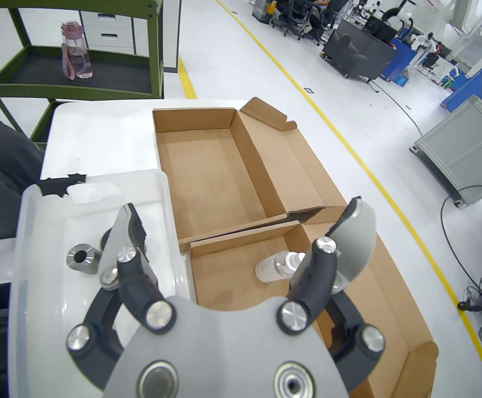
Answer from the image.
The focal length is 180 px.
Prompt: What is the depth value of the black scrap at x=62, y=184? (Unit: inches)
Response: The black scrap at x=62, y=184 sits about 10.1 inches away.

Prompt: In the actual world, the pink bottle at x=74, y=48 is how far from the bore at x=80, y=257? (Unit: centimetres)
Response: Estimated: 95.1 centimetres.

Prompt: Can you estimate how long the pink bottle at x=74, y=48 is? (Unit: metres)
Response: I'd guess 0.221 metres.

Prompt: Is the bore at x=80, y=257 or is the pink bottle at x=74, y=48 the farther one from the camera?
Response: The more distant is the pink bottle.

